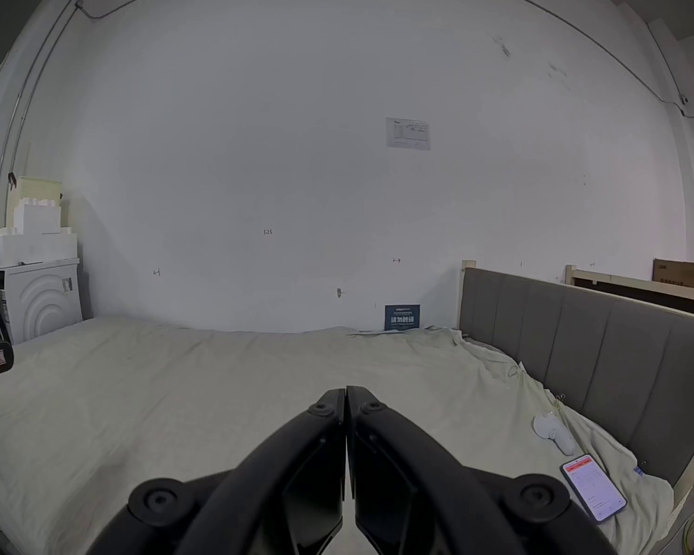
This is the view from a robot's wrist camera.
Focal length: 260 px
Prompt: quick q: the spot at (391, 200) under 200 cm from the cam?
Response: Yep.

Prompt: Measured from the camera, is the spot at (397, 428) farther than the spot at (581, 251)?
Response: Nope.

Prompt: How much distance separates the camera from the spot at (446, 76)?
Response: 113.2 cm.

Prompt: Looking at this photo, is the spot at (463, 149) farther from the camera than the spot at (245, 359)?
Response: Yep.

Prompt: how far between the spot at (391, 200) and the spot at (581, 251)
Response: 135.9 cm.

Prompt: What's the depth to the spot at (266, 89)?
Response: 110.8 cm.

